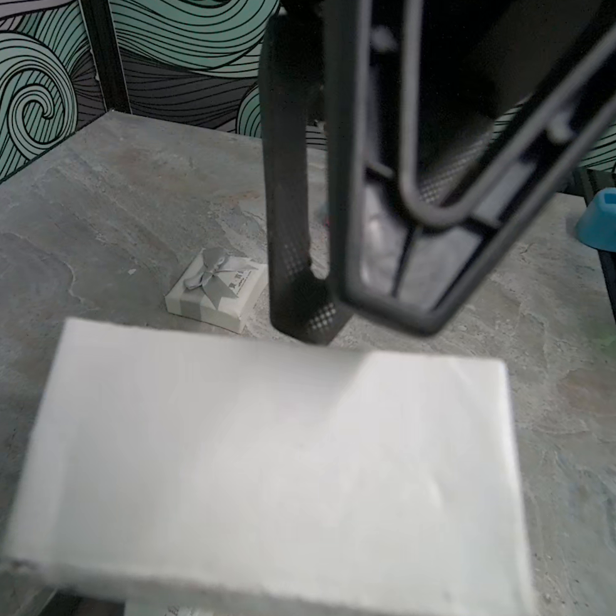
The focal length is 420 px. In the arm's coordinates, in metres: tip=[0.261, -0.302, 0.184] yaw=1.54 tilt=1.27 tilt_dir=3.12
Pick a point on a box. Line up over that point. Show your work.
Box: pixel (214, 295)
Spot straight below the gripper: (271, 542)
Gap right in the image ≈ -0.058 m
Gap up in the image ≈ 0.247 m
Image right, in the arm's axes = (cos(yaw), sin(yaw)) = (cos(1.54), sin(1.54)) = (0.031, 1.000)
Image up, in the arm's axes = (-sin(yaw), cos(yaw)) = (-1.000, 0.031)
Move = gap right · image right + gap up · image up = -0.058 · (0.031, 1.000) + 0.247 · (-1.000, 0.031) = (-0.249, -0.050) m
New position = tip + move = (0.261, -0.302) + (-0.249, -0.050) = (0.012, -0.352) m
Length of the move = √((-0.249)² + (-0.050)²) = 0.254 m
Lined up before the move (within 0.02 m)? 0.254 ≥ 0.02, so no
